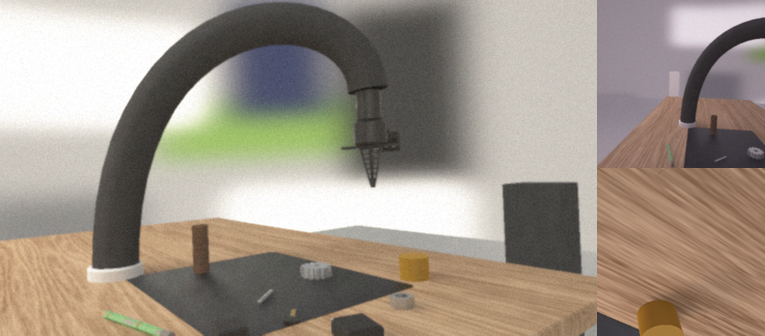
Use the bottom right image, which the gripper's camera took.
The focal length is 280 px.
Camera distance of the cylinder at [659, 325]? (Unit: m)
0.283m
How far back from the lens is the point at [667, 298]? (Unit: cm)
31.1cm
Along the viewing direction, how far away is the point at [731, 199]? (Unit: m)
0.257m
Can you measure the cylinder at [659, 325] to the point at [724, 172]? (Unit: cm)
15.0cm
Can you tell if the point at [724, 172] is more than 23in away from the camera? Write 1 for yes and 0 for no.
0
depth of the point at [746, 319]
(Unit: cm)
36.0cm
